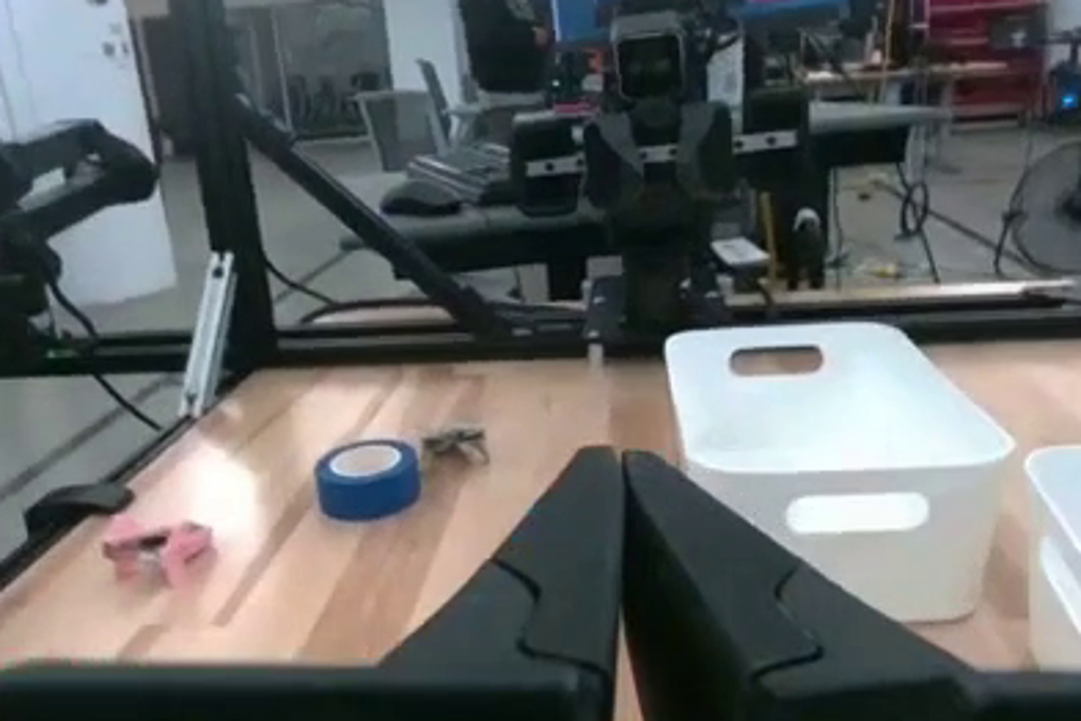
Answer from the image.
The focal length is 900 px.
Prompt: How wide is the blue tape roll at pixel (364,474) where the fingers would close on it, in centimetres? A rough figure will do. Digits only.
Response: 6

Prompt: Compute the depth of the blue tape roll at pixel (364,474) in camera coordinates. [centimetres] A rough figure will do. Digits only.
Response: 52

